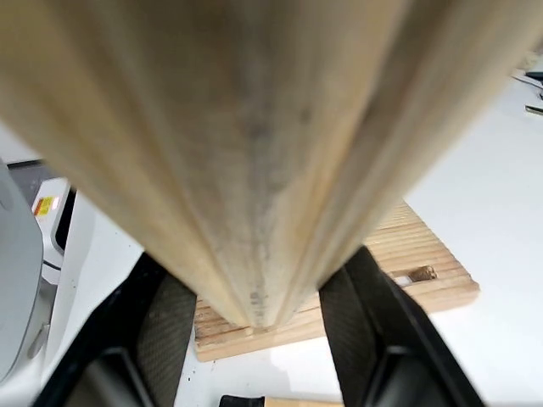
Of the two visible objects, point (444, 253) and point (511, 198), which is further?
point (511, 198)

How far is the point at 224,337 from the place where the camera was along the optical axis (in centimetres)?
18.4

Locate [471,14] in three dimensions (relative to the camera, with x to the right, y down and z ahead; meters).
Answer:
(0.027, -0.027, 0.034)

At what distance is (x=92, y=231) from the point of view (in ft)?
0.921

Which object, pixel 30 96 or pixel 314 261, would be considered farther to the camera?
pixel 314 261

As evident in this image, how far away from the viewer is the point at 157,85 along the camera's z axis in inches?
1.40

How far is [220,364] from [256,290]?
15.4 centimetres

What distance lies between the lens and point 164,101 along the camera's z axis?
3.7 centimetres

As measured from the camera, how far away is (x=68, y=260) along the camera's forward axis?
25.4 centimetres

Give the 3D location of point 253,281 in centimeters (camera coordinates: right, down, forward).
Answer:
(-0.4, 1.7, 6.9)

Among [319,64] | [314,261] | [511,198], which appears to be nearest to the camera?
[319,64]

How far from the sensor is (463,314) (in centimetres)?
22.8

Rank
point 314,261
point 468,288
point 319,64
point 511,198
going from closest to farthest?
point 319,64 → point 314,261 → point 468,288 → point 511,198

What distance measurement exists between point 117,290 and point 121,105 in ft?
0.147

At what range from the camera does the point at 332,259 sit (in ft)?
0.218

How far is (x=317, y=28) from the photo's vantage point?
1.23 inches

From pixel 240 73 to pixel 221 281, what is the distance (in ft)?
0.168

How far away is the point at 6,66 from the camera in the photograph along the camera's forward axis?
0.033 m

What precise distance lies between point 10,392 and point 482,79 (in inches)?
11.46

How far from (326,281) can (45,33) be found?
7.7 centimetres

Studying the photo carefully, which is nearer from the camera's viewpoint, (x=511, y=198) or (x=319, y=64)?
(x=319, y=64)

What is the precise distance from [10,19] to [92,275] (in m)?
0.264

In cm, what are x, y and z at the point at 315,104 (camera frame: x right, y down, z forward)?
(0.7, -1.6, 3.7)
